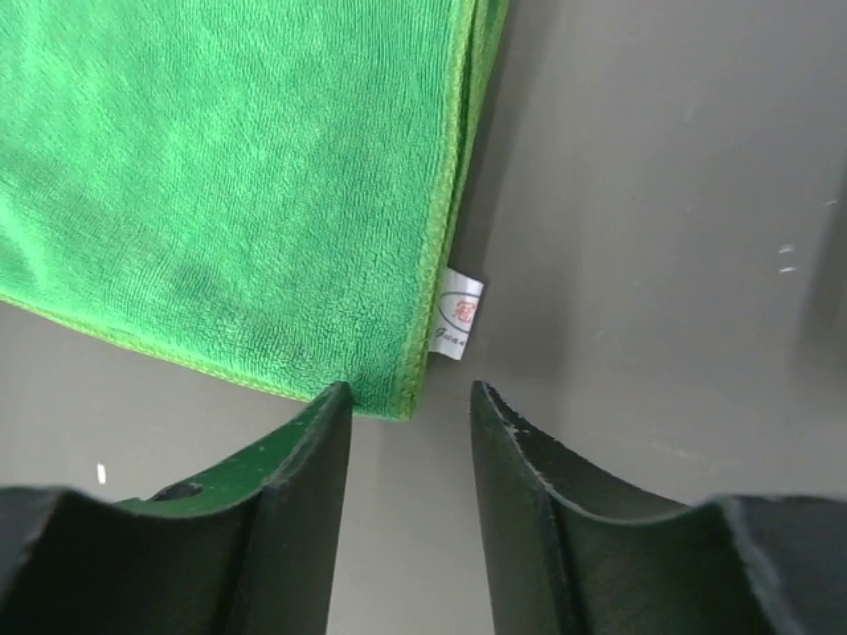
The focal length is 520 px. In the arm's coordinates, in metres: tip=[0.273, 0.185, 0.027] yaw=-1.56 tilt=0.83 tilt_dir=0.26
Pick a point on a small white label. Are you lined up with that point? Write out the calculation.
Small white label: pixel (459, 296)
Going straight down, the gripper lands at: (411, 391)
Gap right in the picture ≈ 0.011 m
Gap up in the picture ≈ 0.027 m
Picture right, in the arm's axes = (cos(yaw), sin(yaw)) = (cos(-1.56), sin(-1.56)) = (0.011, -1.000)
Picture up, in the arm's axes = (-sin(yaw), cos(yaw)) = (1.000, 0.011)
Move = gap right * picture right + gap up * picture up = 0.011 * (0.011, -1.000) + 0.027 * (1.000, 0.011) = (0.027, -0.011) m
Target = tip + move = (0.273, 0.185) + (0.027, -0.011) = (0.300, 0.174) m
Length of the move = sqrt(0.027^2 + (-0.011)^2) = 0.029 m
Lined up (within 0.02 m)? 0.029 >= 0.02, so no
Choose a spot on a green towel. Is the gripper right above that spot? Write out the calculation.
Green towel: pixel (233, 175)
Going straight down, the gripper lands at: (411, 391)
Gap right in the picture ≈ -0.056 m
Gap up in the picture ≈ 0.064 m
Picture right, in the arm's axes = (cos(yaw), sin(yaw)) = (cos(-1.56), sin(-1.56)) = (0.011, -1.000)
Picture up, in the arm's axes = (-sin(yaw), cos(yaw)) = (1.000, 0.011)
Move = gap right * picture right + gap up * picture up = -0.056 * (0.011, -1.000) + 0.064 * (1.000, 0.011) = (0.063, 0.057) m
Target = tip + move = (0.273, 0.185) + (0.063, 0.057) = (0.336, 0.242) m
Length of the move = sqrt(0.063^2 + 0.057^2) = 0.085 m
Lined up (within 0.02 m)? 0.085 >= 0.02, so no
